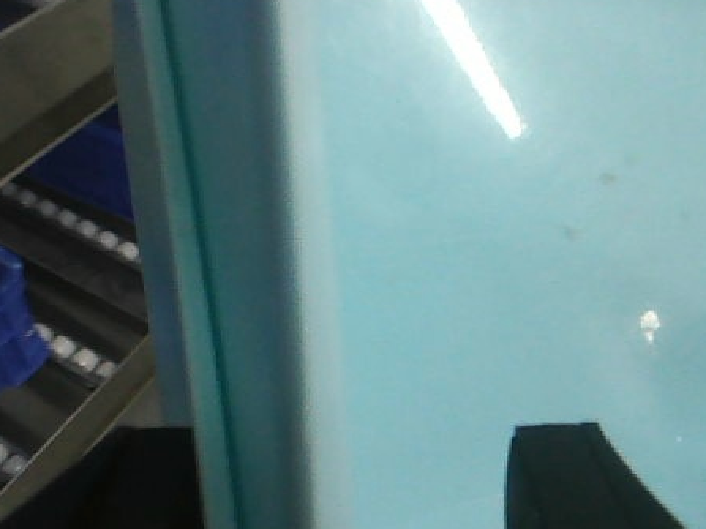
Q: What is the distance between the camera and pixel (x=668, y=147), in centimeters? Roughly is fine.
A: 22cm.
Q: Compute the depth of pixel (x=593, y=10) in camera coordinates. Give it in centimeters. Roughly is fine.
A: 21cm.
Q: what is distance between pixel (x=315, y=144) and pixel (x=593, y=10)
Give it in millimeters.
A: 146mm.
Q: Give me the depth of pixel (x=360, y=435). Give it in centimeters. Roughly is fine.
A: 20cm.
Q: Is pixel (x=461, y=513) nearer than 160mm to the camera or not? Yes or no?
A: No.
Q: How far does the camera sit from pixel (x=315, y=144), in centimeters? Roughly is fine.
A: 9cm.
